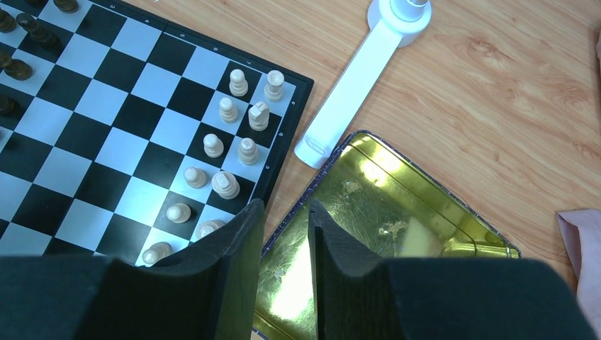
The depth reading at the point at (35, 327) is 1.2 in.
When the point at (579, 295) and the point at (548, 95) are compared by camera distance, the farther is the point at (548, 95).
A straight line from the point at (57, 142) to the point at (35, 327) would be 10.6 in long.
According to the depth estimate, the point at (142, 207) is 9.5 in from the camera.
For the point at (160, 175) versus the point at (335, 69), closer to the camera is the point at (160, 175).
